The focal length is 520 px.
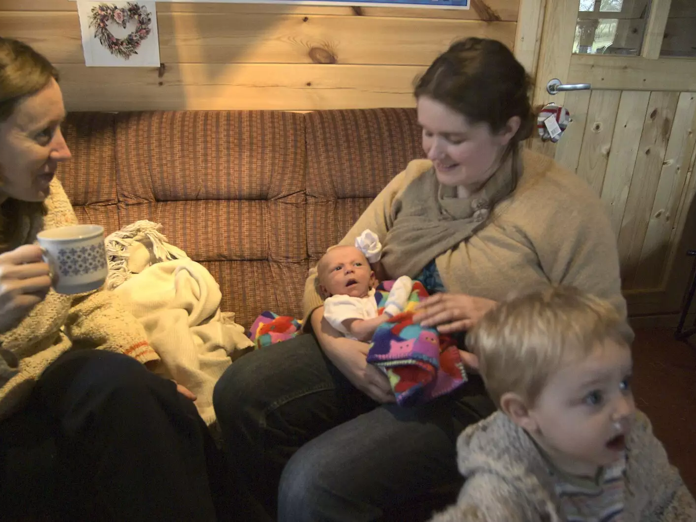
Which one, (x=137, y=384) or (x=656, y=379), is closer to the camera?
(x=137, y=384)

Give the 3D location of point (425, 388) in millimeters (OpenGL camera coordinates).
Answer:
(159, -260, -1066)

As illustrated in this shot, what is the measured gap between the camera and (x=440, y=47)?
2.07 m

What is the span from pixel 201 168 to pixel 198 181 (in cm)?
5

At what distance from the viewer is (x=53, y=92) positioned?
1013 millimetres

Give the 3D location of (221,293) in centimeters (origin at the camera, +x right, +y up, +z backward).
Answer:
(-43, -11, -176)

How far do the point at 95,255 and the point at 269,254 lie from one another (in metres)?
0.94

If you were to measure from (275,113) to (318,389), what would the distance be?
1.11m

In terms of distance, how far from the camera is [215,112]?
1.89 meters

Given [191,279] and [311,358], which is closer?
[311,358]

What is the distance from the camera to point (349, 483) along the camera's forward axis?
3.33 feet

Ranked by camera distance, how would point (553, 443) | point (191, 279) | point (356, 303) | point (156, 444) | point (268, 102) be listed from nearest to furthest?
point (553, 443) → point (156, 444) → point (356, 303) → point (191, 279) → point (268, 102)

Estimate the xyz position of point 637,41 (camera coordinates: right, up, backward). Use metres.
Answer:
(1.18, 0.90, -2.14)

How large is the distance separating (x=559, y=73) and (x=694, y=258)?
115 centimetres

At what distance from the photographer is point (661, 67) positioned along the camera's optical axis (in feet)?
7.01

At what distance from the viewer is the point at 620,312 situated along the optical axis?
1058 millimetres

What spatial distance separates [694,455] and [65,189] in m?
2.29

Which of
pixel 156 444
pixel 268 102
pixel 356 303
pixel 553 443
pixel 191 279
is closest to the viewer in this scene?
pixel 553 443

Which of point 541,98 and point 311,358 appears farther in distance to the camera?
point 541,98

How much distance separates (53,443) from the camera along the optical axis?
1.07m

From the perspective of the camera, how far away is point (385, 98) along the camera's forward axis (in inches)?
83.2

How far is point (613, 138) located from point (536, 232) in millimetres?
1385

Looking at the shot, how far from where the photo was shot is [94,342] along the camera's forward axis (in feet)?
4.03
